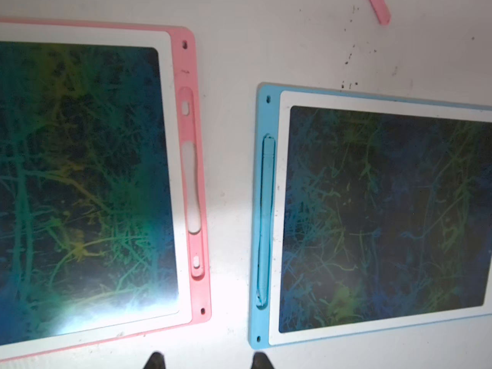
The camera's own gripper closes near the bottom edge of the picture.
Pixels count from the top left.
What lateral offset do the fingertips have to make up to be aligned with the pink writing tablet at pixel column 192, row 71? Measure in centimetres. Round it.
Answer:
1 centimetre left
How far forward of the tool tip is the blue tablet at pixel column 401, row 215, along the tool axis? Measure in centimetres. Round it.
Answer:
14 centimetres
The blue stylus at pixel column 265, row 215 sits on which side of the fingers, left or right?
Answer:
Right
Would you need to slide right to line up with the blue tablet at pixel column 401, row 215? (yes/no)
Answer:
Yes
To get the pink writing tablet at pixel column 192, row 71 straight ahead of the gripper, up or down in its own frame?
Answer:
Up
